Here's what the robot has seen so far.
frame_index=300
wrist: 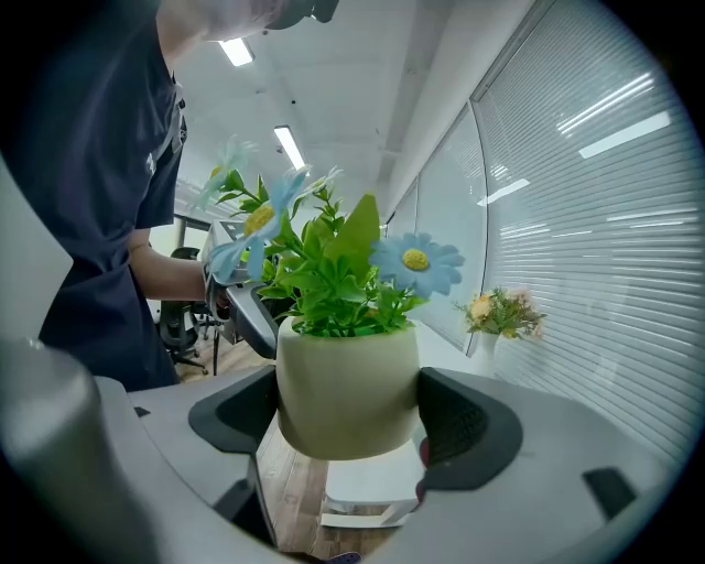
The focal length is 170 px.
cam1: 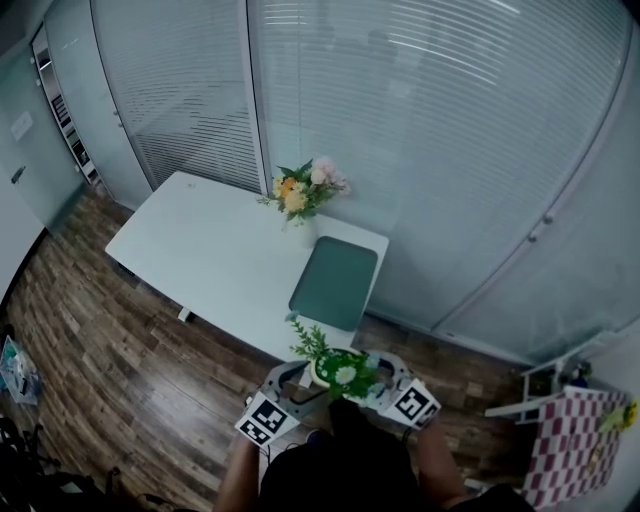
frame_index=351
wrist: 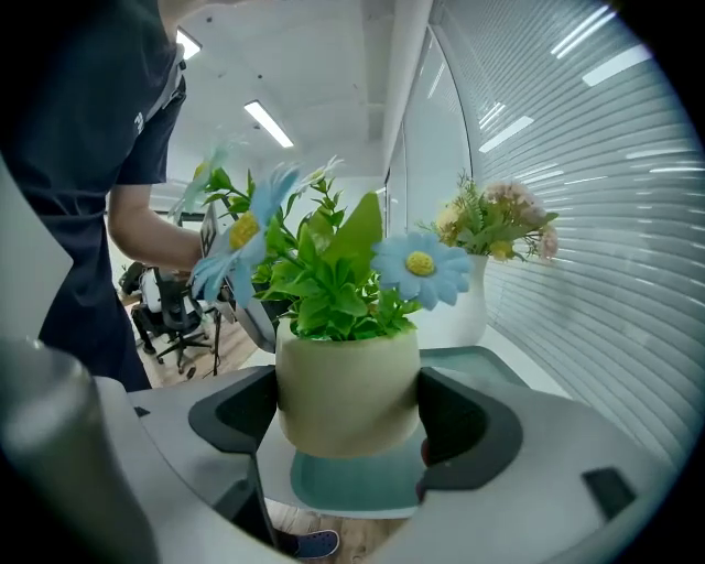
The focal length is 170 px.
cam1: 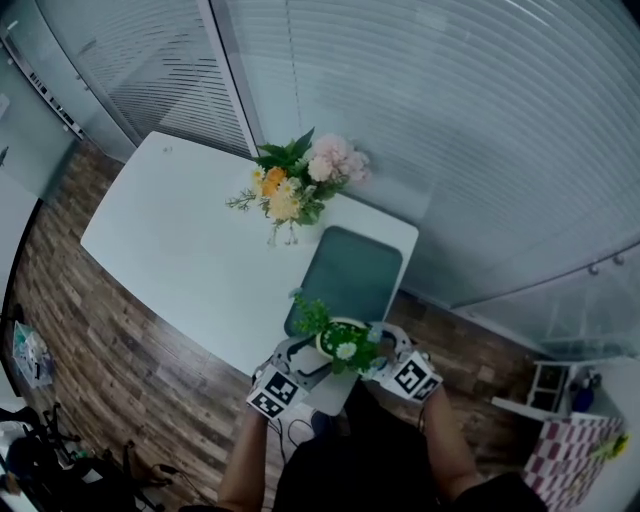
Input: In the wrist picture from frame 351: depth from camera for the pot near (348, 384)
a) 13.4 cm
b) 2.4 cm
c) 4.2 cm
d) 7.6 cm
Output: d
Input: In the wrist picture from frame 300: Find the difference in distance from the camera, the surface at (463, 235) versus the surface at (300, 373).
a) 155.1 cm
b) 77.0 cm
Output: b
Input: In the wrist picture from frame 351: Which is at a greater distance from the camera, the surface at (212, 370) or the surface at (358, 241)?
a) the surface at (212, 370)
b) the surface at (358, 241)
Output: a
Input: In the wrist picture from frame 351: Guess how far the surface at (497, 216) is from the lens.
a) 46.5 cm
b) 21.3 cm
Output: b
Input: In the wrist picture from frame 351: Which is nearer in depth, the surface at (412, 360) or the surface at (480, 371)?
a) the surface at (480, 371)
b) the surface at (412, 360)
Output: b
